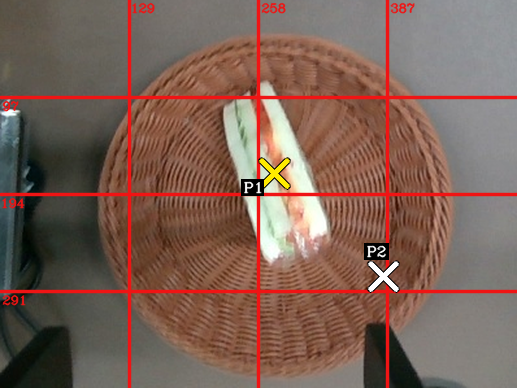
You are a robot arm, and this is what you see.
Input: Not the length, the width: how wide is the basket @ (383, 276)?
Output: 29.2 cm
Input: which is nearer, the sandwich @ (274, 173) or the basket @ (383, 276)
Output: The sandwich
